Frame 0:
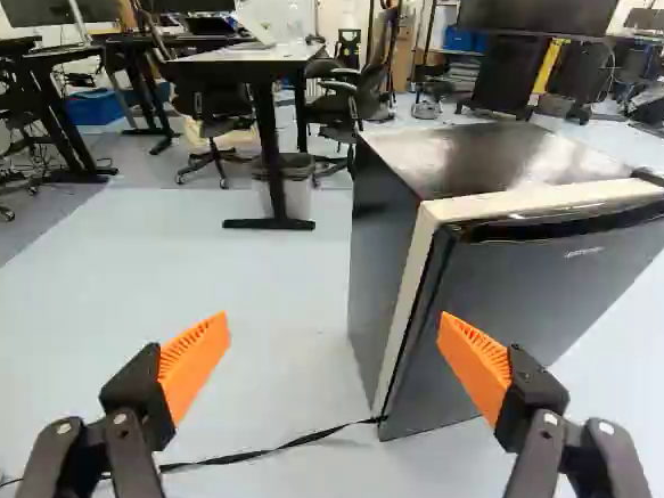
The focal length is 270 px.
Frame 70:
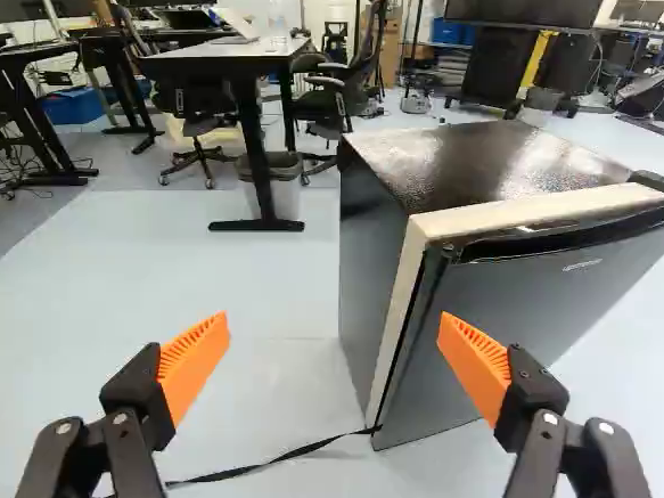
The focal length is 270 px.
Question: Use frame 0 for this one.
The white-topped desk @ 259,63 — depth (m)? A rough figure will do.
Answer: Depth: 0.9 m.

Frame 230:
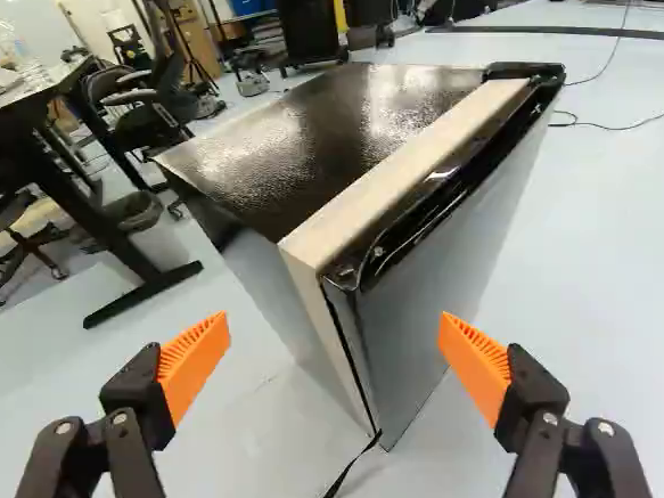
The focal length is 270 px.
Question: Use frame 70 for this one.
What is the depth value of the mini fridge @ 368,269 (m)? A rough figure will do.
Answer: Depth: 0.6 m.

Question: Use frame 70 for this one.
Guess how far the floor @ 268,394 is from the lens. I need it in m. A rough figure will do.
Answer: That's 0.9 m.

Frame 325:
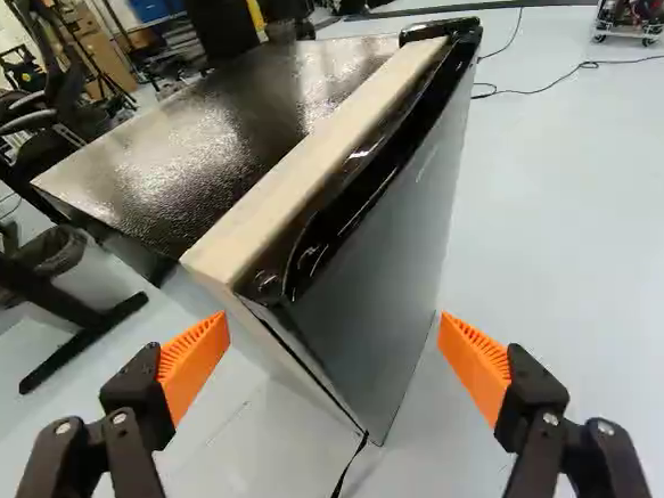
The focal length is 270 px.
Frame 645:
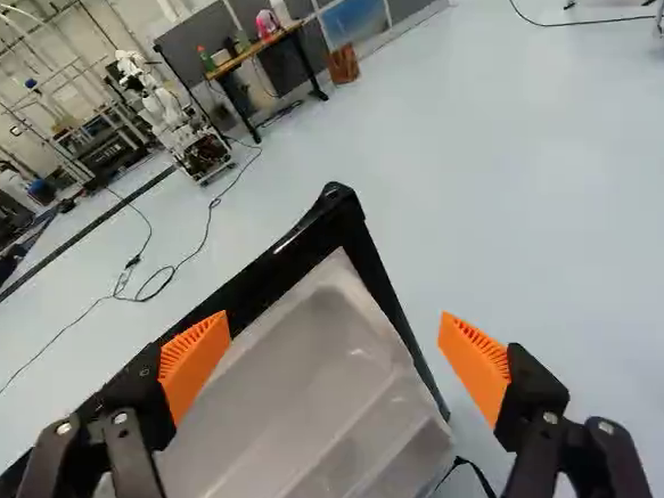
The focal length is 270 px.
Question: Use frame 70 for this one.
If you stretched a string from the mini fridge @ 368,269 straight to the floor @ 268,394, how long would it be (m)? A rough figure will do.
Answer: The distance is about 0.7 m.

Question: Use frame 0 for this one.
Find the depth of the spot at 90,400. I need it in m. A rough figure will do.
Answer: Estimated at 0.9 m.

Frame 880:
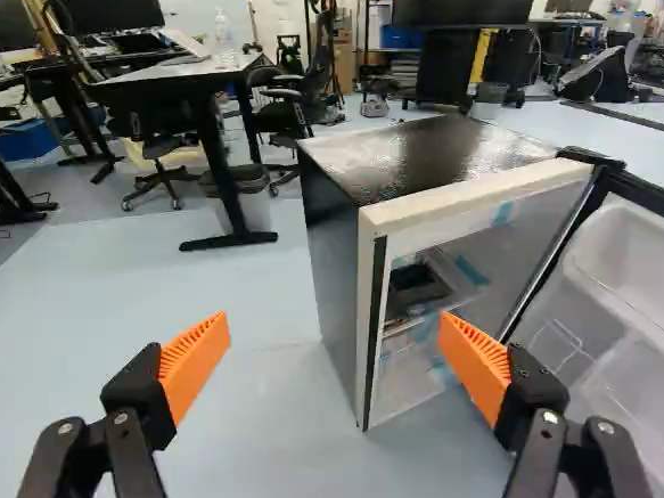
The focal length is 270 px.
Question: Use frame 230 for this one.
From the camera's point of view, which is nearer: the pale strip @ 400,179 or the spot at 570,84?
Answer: Should be the pale strip @ 400,179.

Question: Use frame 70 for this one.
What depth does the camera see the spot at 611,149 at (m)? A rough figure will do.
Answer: The spot at 611,149 sits about 2.7 m away.

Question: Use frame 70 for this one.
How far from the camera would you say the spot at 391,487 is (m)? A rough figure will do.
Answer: Around 0.7 m.

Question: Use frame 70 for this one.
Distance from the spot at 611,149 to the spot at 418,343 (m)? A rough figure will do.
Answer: I'd say 3.7 m.

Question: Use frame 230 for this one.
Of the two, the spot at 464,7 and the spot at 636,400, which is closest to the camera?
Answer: The spot at 636,400 is nearer.

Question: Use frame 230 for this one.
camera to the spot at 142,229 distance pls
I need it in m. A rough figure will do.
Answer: 1.2 m or so.

